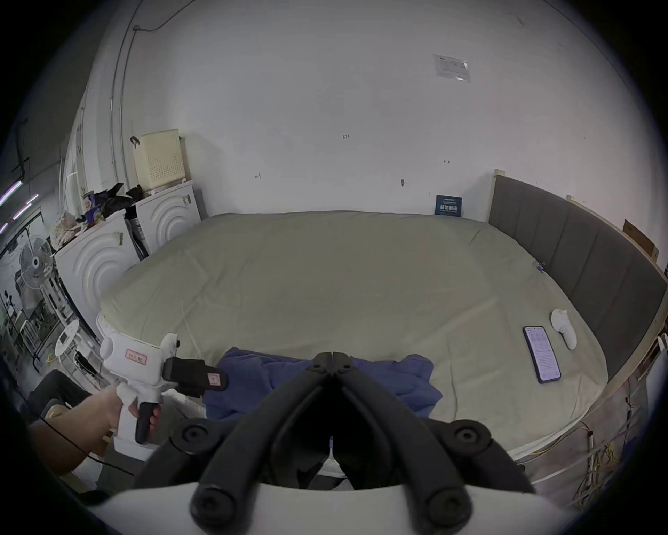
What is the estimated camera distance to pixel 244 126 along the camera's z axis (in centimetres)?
105.4

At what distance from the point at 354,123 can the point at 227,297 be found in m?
1.103

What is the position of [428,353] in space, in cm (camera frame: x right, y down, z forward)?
(18.7, 16.8, 34.0)

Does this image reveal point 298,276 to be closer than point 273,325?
No

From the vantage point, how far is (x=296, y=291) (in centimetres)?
52.6

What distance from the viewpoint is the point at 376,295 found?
0.496 meters

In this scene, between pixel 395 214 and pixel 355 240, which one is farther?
pixel 395 214

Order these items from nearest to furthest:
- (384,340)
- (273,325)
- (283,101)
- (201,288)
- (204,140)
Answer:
(384,340)
(273,325)
(201,288)
(283,101)
(204,140)

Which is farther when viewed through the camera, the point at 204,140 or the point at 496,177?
the point at 204,140

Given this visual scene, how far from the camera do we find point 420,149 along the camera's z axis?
0.945 m

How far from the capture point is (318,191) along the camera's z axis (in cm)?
121.9

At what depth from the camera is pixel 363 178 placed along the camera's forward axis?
1.117 metres

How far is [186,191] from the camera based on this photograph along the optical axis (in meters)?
1.193

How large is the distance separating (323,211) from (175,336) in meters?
1.093

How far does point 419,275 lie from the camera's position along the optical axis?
0.555 m

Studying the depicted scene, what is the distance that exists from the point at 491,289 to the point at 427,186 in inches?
32.21

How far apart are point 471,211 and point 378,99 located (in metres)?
0.889

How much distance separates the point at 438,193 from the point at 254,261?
109.0cm

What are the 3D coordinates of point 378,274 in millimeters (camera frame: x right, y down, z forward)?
(131, 20, 572)

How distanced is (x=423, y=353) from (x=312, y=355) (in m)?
0.220

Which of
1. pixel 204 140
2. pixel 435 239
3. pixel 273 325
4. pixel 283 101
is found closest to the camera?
pixel 273 325

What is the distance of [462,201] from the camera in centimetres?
103.2

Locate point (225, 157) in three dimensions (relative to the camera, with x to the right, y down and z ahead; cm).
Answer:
(-81.8, -83.3, 120.3)
